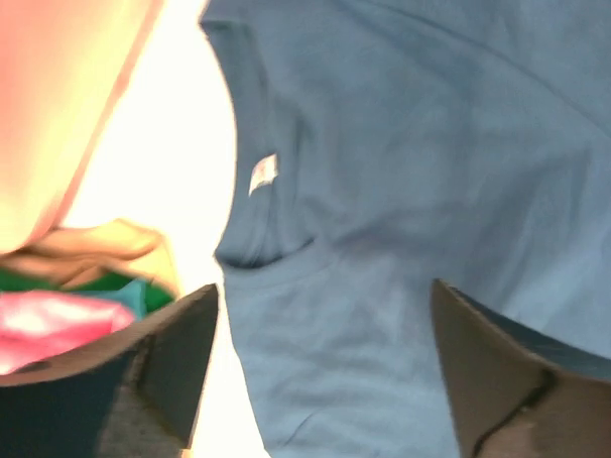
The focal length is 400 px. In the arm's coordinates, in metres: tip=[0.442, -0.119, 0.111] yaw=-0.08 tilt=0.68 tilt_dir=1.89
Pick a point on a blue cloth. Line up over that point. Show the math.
Blue cloth: pixel (458, 140)
Where the gripper would land: (372, 237)
Error right in the image ≈ 0.045 m
Error up in the image ≈ 0.056 m
Image right, in the arm's axes = (cos(yaw), sin(yaw)) = (cos(-0.08), sin(-0.08)) = (0.997, -0.080)
Image up, in the arm's axes = (-sin(yaw), cos(yaw)) = (0.080, 0.997)
Move = error right × image right + error up × image up = 0.045 × (0.997, -0.080) + 0.056 × (0.080, 0.997) = (0.049, 0.052) m
Goal = tip + move = (0.442, -0.119) + (0.049, 0.052) = (0.491, -0.067) m
Distance to move = √(0.049² + 0.052²) = 0.071 m
Lined up before the move (within 0.02 m)? 0.071 ≥ 0.02, so no
